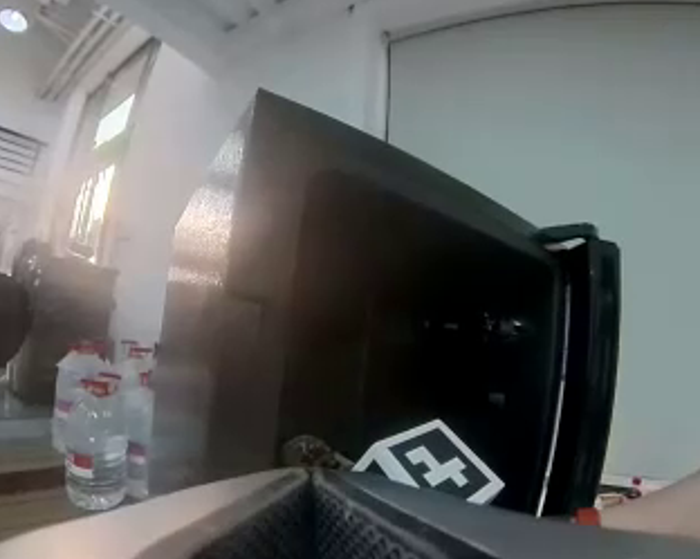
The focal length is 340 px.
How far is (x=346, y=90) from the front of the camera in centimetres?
166.9

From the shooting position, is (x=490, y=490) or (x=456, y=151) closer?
(x=490, y=490)

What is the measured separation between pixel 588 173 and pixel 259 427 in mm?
1671

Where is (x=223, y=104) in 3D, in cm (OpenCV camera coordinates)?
(-86.6, -125.6, 217.5)

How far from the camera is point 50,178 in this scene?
4.867 m

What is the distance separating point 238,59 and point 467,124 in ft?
5.662

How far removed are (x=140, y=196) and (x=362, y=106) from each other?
2.065m

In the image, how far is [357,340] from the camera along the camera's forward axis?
0.572 meters

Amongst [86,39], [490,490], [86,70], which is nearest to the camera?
[490,490]

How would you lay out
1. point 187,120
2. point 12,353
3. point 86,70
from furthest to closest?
point 86,70
point 187,120
point 12,353

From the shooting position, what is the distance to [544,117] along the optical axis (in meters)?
1.435

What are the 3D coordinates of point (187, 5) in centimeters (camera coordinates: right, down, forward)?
(-105.5, -192.2, 185.1)

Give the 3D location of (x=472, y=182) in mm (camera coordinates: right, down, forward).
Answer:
(572, -452, 1549)

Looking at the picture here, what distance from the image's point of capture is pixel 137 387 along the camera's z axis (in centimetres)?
131.9

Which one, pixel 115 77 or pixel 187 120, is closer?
pixel 187 120

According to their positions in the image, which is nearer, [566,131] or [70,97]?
[566,131]

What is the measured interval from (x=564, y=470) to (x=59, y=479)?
178.9 cm

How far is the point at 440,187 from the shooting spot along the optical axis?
9.96 inches

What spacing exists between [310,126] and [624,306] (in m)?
1.509

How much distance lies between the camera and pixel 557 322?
1.172 ft

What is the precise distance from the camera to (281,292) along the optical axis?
0.169 m

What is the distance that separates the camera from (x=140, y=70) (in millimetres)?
4131

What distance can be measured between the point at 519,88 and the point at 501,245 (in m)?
1.652
